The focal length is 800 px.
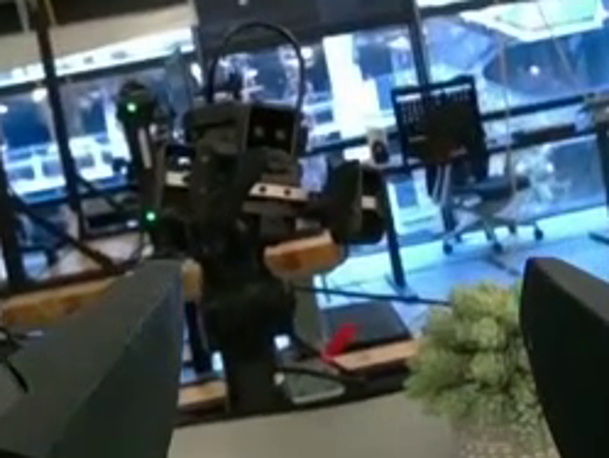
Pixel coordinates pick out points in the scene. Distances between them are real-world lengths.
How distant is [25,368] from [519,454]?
52.2 cm

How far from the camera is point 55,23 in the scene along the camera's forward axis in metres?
3.944

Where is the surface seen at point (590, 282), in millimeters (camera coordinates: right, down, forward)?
(34, 6, 97)

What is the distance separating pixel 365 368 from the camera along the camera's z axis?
0.821m

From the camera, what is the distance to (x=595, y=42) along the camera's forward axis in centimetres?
414.9

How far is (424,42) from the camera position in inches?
162.51

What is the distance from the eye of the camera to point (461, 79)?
399.0cm

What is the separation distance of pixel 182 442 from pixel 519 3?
3.846 m

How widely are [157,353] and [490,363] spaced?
47.0 centimetres

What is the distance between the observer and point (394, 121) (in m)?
3.860

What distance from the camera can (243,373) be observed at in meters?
0.782

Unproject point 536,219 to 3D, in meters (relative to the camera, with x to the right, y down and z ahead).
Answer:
(1.182, -0.056, 4.100)

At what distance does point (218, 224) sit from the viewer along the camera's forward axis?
1.958ft

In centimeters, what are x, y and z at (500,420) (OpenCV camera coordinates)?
(12.9, 12.5, 54.0)

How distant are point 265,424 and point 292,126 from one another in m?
0.300

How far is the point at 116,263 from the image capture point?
1.852 meters

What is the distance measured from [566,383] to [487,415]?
467mm
